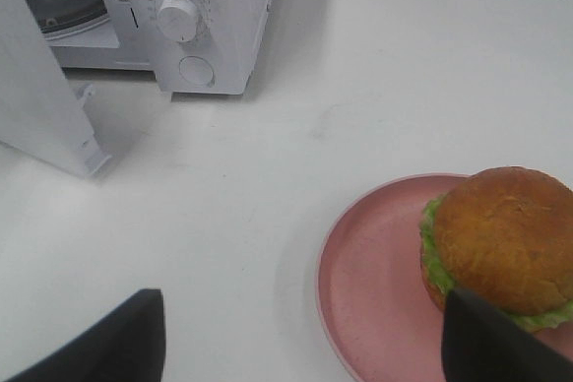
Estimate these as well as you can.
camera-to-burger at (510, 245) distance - 31 cm
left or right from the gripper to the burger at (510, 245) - right
